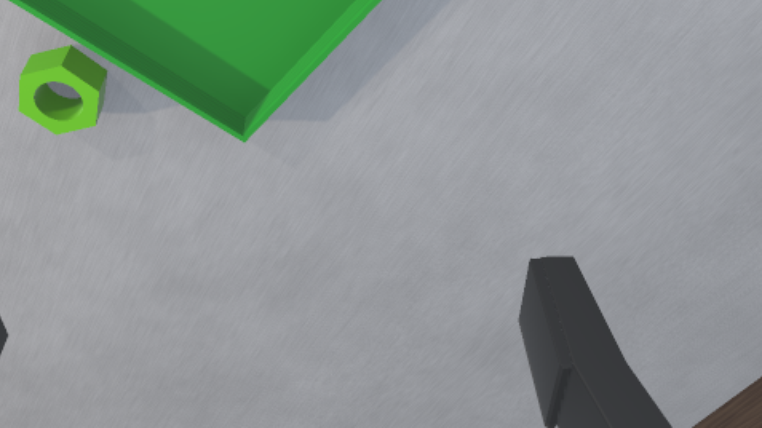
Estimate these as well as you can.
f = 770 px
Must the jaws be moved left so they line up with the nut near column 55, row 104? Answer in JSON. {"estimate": true}
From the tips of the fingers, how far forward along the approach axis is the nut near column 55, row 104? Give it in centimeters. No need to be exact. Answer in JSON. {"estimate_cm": 21}
